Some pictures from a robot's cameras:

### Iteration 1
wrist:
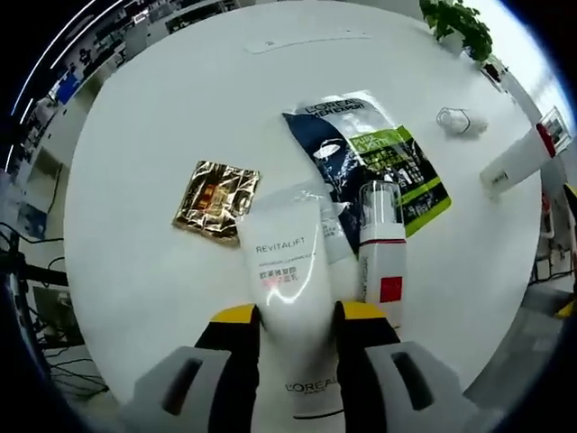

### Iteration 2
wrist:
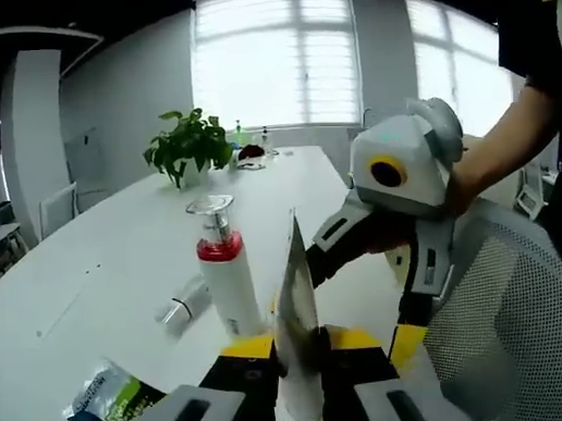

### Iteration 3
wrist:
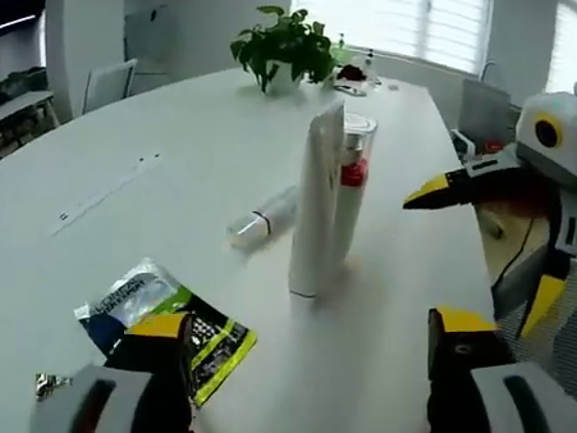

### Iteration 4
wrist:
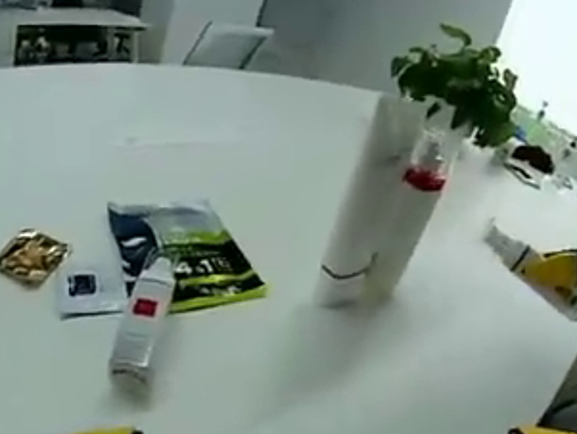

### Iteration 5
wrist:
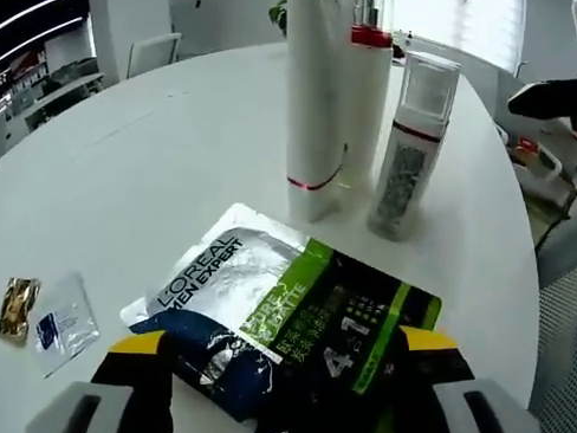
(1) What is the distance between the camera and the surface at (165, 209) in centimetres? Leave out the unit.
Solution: 19.1
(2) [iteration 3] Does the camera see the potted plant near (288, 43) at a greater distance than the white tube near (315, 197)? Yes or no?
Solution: yes
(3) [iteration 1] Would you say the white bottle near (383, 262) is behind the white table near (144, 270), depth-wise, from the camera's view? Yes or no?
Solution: no
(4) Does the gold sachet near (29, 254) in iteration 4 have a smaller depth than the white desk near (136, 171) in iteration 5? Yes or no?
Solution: no
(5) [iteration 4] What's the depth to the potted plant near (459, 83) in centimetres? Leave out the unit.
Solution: 92.4
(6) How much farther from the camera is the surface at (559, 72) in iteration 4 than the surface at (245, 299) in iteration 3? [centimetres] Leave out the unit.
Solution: 170.6
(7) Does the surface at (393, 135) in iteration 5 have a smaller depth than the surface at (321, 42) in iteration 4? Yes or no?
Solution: yes
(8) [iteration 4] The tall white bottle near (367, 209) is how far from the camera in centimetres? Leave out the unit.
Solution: 31.4
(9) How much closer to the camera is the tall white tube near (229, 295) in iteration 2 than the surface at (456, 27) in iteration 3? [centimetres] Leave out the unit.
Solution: 130.2
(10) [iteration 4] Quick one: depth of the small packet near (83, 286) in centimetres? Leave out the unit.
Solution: 29.6
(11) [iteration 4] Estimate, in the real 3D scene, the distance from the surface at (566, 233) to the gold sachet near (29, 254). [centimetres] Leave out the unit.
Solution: 99.4
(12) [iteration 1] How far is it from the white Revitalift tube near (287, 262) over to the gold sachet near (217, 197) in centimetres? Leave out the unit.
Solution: 7.9
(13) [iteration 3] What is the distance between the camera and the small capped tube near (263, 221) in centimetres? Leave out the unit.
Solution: 31.6
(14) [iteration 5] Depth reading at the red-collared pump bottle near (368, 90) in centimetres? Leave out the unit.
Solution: 14.6
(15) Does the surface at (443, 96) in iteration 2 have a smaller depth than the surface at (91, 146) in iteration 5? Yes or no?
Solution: no
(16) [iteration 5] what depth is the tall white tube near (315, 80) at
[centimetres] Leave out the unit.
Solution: 11.0
